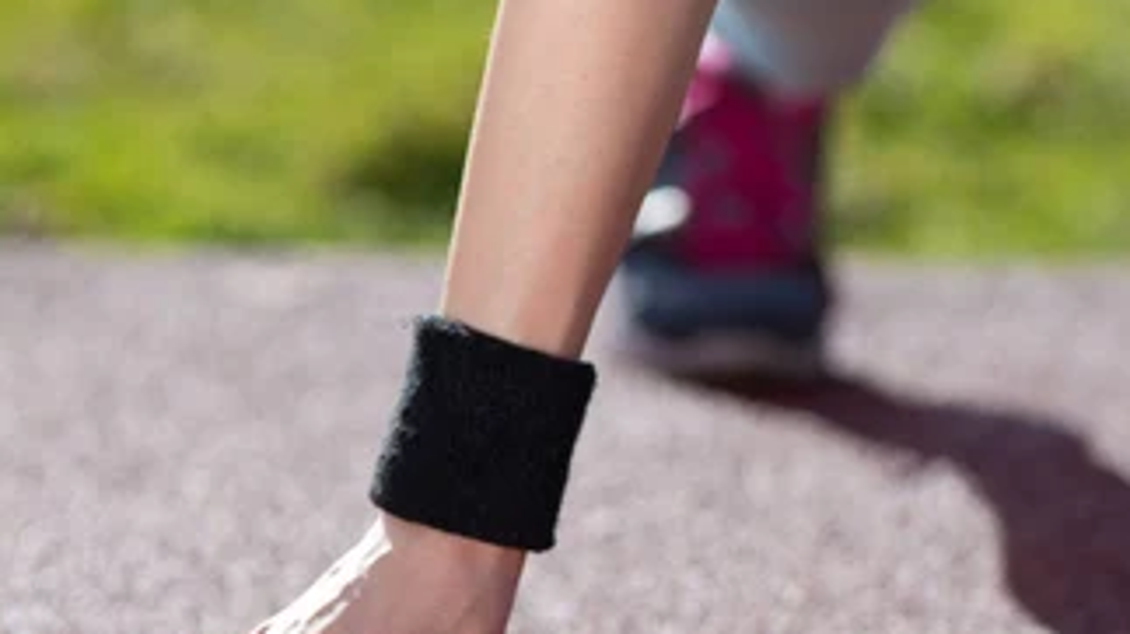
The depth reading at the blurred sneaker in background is eight feet.
